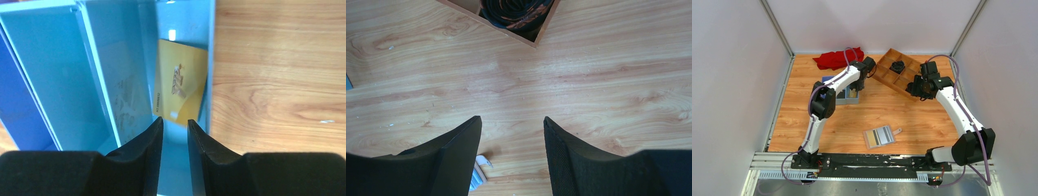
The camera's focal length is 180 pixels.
<question>How far in front of the tool tip does the gold credit card at (x=179, y=87) sit along the approach axis, ignoring sideways offset?
(A) 4.4 centimetres (B) 8.3 centimetres</question>
<answer>A</answer>
<question>Where does the gold credit card at (x=179, y=87) sit laterally compared with the fingertips?</question>
<answer>right 0.4 centimetres</answer>
